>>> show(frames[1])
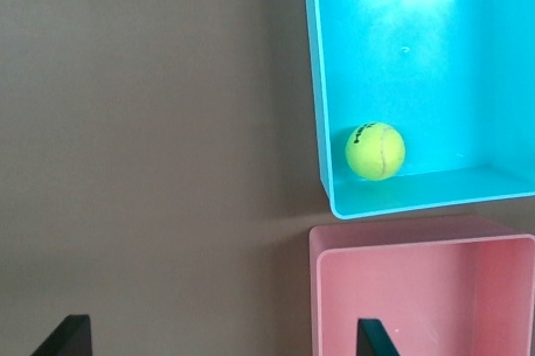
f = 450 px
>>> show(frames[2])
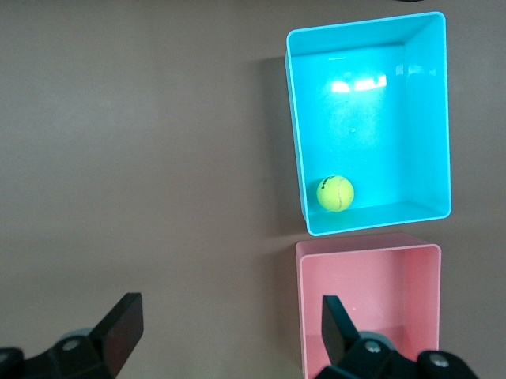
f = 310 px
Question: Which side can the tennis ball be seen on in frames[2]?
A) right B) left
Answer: A) right

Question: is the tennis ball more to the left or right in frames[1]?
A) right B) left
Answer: A) right

